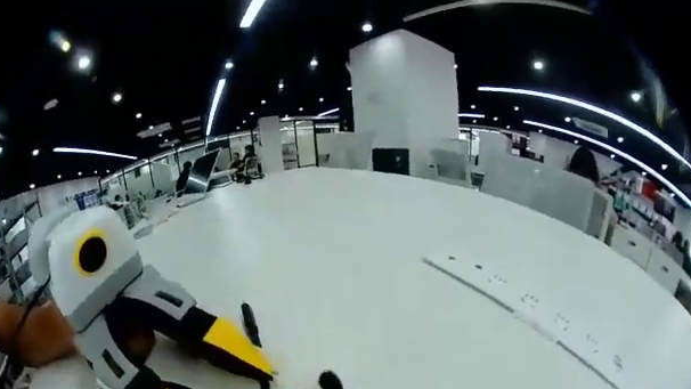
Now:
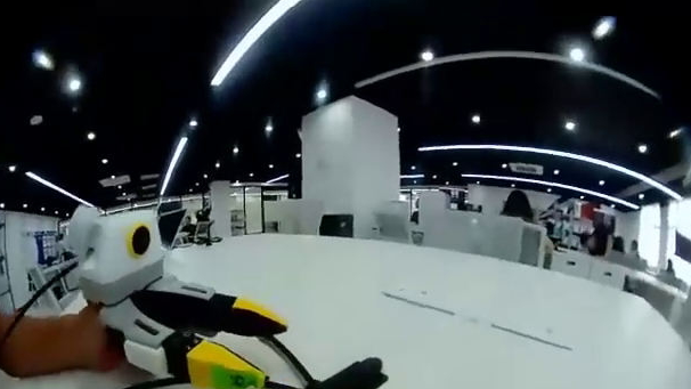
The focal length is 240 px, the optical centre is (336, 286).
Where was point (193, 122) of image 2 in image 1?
[228, 64]
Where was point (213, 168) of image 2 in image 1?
[259, 105]
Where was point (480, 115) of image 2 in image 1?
[543, 61]
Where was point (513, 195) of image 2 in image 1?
[579, 152]
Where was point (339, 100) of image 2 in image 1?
[388, 33]
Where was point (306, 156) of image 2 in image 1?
[356, 90]
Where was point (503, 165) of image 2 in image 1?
[566, 119]
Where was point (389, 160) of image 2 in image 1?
[445, 97]
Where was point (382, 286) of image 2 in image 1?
[427, 250]
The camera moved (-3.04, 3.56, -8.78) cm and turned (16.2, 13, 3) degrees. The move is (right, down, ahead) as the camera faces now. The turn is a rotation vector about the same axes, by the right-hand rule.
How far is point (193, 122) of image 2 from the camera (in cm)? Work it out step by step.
In image 1: (228, 64)
Lens distortion: too large to triangulate
Depth by eye ≈ 268.1 cm
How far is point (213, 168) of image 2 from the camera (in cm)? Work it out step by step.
In image 1: (259, 105)
Lens distortion: too large to triangulate
Depth by eye ≈ 483.7 cm
